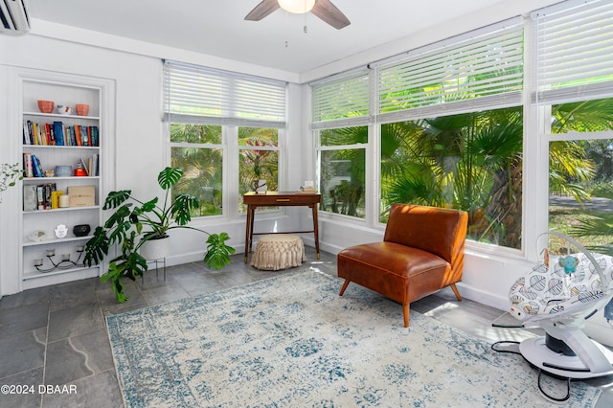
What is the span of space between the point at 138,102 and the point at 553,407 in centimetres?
435

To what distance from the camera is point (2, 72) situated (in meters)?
3.07

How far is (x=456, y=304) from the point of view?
2973 mm

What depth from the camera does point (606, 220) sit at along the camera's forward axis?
8.04ft

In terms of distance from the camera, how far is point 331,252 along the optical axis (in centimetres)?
469

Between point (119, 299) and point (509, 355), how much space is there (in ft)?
9.95

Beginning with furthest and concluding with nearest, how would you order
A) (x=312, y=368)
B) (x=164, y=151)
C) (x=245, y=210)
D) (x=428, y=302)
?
1. (x=245, y=210)
2. (x=164, y=151)
3. (x=428, y=302)
4. (x=312, y=368)

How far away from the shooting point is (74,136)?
350cm

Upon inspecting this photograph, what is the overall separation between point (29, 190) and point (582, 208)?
15.9 feet

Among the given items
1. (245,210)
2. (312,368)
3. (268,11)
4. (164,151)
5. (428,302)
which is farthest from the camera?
(245,210)

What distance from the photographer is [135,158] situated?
3.80 m

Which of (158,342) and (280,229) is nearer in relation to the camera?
(158,342)

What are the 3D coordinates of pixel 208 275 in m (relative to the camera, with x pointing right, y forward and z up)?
(-1.09, 3.75, -0.79)

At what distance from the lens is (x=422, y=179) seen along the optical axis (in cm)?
366

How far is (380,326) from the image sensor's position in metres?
2.55

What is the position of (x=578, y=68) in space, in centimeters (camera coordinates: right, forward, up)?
(198, 245, 99)

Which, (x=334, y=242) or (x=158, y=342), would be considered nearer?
(x=158, y=342)

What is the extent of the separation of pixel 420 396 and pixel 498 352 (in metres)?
0.76

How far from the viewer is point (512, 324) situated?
8.42 ft

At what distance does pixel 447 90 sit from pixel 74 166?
3957 mm

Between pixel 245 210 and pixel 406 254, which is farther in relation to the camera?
pixel 245 210

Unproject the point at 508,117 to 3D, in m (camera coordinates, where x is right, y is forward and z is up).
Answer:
(1.75, 2.92, 0.75)

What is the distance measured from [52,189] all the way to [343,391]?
3.44 metres
